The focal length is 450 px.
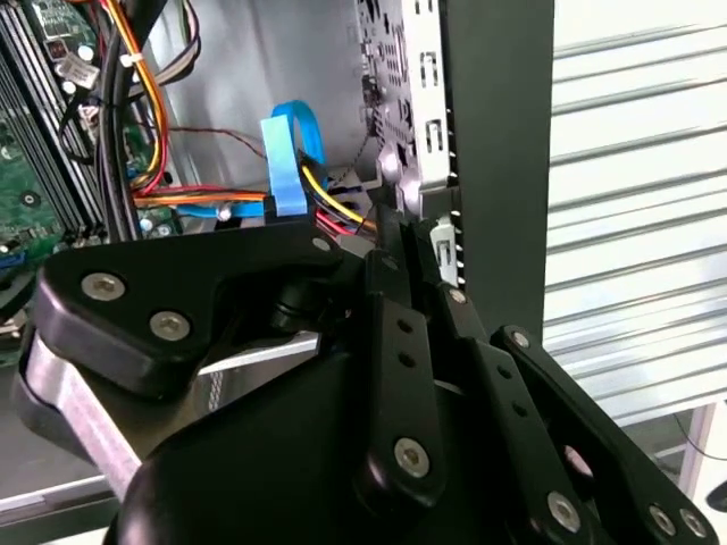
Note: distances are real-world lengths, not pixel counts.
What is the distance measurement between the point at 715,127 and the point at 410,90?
13.67 inches

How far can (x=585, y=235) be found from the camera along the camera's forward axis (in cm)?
39.2

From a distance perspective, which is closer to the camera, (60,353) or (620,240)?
(60,353)

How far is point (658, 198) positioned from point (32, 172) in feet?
1.564

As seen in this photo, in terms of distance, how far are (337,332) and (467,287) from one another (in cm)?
9.2

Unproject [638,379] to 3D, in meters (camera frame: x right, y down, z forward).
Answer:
(0.301, 0.120, 0.483)

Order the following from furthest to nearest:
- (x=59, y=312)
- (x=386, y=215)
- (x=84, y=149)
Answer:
(x=84, y=149) > (x=386, y=215) > (x=59, y=312)

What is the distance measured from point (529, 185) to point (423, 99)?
52 millimetres

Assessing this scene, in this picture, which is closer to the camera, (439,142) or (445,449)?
(445,449)

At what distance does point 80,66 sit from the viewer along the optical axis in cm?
24.9

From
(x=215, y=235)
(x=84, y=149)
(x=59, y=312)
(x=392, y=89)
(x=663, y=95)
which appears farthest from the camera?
(x=663, y=95)

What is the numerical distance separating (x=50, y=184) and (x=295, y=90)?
168 millimetres

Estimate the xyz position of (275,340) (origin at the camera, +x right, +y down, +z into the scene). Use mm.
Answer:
(-21, 17, 107)

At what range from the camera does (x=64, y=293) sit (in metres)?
0.066

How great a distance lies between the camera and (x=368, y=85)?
0.886ft

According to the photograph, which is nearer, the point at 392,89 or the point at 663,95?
the point at 392,89

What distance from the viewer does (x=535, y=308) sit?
19.5 centimetres

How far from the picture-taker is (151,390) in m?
0.067

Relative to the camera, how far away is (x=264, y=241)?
0.102 metres

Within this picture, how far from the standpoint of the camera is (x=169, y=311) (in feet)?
0.238

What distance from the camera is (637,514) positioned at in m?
0.076

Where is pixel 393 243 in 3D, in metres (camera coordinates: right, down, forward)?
(0.009, -0.008, 0.135)

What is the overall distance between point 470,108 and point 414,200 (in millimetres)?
42
